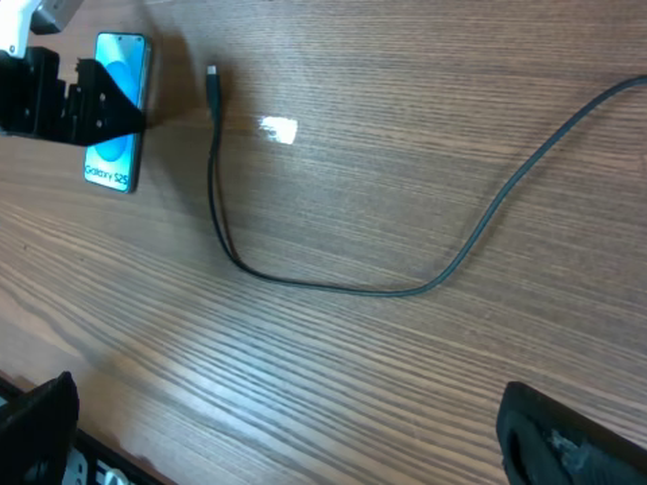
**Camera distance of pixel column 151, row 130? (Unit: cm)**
39 cm.

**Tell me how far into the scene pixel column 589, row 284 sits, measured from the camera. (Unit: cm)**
26 cm.

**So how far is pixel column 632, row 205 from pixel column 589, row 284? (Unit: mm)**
48 mm.

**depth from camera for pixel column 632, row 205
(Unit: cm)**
25 cm.

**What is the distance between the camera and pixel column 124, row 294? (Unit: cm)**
42 cm.

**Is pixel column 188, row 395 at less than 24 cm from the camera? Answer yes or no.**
No.

